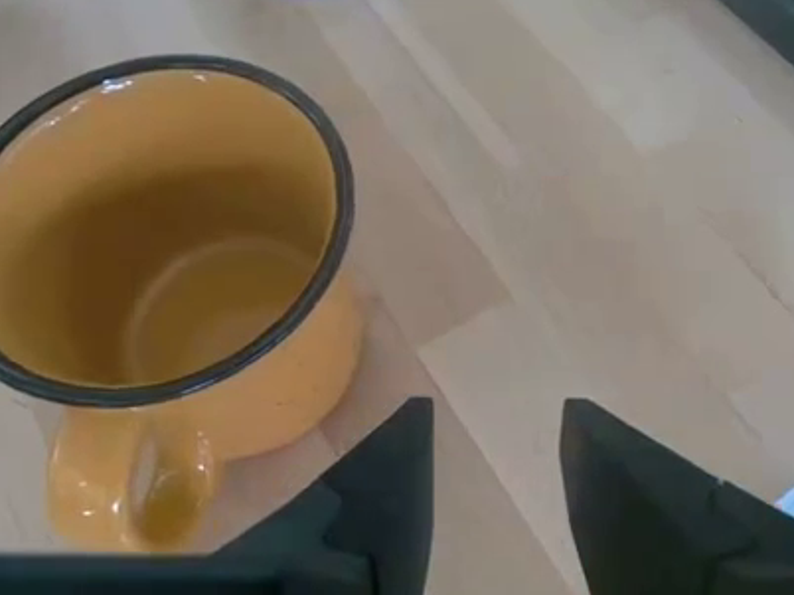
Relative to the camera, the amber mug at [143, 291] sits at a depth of 254 mm.
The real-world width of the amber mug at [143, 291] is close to 96 mm.
